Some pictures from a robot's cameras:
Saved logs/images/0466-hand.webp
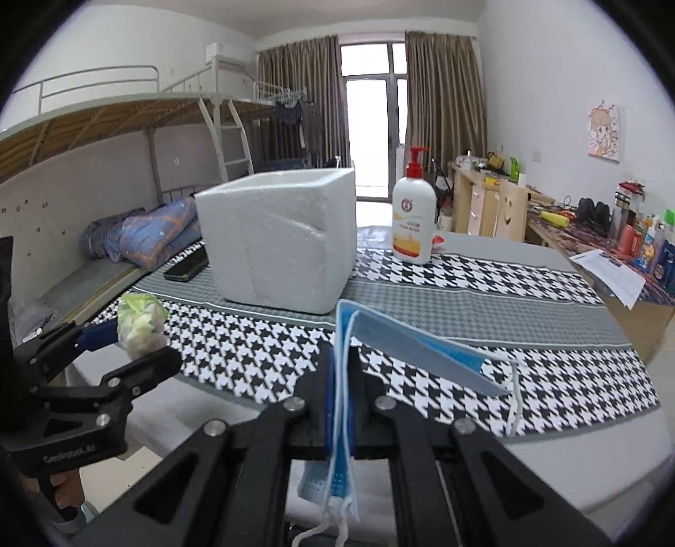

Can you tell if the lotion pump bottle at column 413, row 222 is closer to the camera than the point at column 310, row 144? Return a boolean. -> True
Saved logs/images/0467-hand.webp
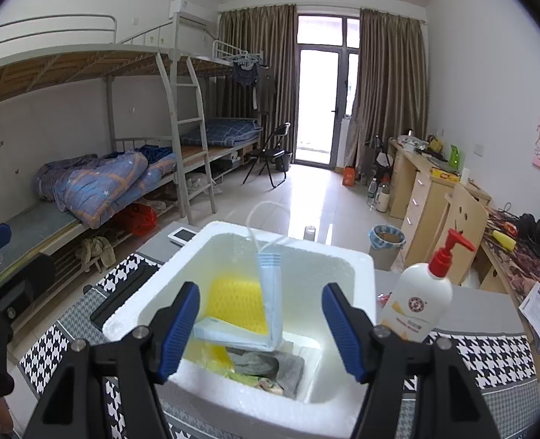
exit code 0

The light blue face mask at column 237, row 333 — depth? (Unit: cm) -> 20 centimeters
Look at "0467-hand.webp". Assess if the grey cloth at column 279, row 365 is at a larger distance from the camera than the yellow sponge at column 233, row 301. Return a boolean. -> False
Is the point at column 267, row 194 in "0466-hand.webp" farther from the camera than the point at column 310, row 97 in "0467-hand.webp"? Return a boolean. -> False
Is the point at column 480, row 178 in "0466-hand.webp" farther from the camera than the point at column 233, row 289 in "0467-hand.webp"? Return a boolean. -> True
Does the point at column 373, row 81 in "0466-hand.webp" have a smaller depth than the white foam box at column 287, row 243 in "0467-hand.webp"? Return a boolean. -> False
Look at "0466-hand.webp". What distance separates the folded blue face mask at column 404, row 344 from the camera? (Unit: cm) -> 12 centimeters
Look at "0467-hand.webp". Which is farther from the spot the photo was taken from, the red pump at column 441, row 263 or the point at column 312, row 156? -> The point at column 312, row 156
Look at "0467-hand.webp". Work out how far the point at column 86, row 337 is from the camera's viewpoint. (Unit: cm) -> 24 centimeters
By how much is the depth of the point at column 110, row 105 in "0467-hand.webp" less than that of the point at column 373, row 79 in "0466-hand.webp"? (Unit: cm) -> 103 centimeters
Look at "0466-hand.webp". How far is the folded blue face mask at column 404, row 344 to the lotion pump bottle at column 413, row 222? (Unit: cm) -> 31 centimeters
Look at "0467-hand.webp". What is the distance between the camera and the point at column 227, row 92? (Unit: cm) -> 339 centimeters
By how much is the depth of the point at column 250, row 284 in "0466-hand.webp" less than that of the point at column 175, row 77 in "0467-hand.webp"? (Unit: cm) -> 111 centimeters
